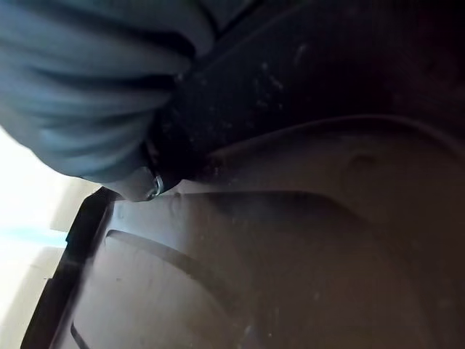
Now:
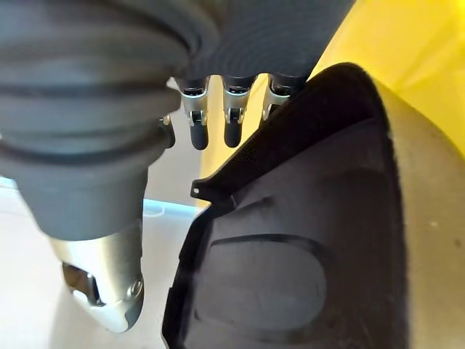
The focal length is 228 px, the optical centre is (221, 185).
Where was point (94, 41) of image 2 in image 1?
moved
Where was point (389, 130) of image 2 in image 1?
moved
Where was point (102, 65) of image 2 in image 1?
moved
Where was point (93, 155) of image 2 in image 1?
moved
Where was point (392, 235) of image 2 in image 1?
on the gripper
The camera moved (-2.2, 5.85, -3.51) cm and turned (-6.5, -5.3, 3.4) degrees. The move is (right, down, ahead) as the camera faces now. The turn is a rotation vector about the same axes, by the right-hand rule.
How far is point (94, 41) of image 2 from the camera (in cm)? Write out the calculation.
Match in image 1: it moved, so can't triangulate
Depth by eye ≈ 3.8 cm
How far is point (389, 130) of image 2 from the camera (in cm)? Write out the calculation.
Match in image 1: it moved, so can't triangulate
Depth by eye ≈ 5.4 cm
